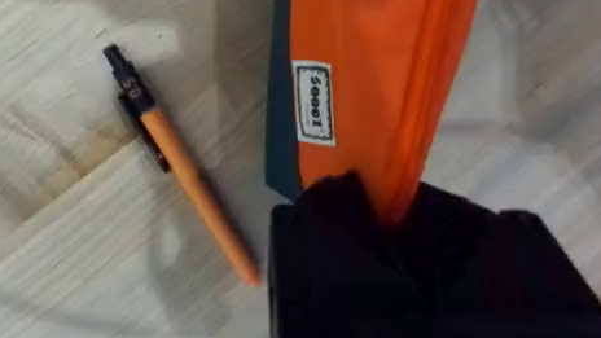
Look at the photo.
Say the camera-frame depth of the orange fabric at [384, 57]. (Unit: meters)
0.169
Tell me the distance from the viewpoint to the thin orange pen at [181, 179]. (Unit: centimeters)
22.9
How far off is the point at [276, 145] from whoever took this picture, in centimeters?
23.4
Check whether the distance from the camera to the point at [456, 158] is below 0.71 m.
yep
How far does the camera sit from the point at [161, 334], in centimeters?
25.6
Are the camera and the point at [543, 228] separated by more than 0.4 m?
nope
